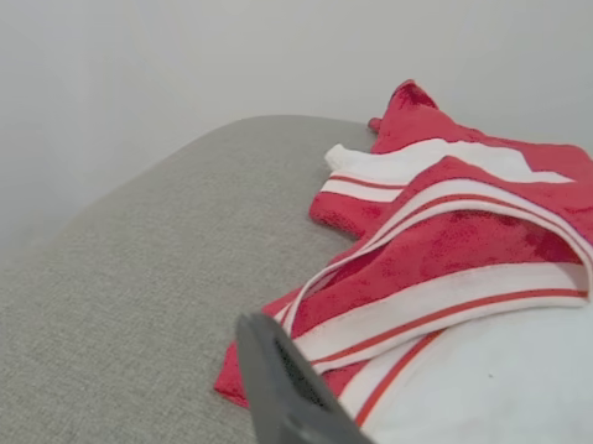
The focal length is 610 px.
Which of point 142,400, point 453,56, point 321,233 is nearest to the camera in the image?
point 142,400

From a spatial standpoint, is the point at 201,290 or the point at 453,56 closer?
the point at 201,290

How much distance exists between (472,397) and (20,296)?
8.31 inches

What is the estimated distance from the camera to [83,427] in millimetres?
235

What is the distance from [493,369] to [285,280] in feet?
0.322

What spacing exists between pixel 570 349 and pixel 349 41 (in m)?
0.477

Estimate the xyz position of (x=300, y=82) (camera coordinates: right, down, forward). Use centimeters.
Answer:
(0.2, -15.9, 72.9)

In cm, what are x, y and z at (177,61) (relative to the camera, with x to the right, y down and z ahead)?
(-14.6, -20.2, 76.3)

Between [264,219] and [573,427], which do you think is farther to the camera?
[264,219]

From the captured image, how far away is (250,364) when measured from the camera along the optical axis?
97 mm

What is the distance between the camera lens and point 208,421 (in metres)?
0.245

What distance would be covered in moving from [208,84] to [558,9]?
362mm

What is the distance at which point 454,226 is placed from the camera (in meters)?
0.299

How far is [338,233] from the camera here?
1.169ft

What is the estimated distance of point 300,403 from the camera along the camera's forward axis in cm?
8.4

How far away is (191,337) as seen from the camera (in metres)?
0.278

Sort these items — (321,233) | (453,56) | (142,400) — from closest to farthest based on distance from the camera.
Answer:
(142,400) → (321,233) → (453,56)

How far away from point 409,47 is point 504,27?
0.085m

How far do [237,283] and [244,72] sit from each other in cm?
48.1

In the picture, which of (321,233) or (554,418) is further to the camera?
(321,233)

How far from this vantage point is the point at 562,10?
0.631m

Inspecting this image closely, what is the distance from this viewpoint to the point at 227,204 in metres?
0.377

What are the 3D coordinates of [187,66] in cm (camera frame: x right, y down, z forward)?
(-13.3, -19.5, 76.2)
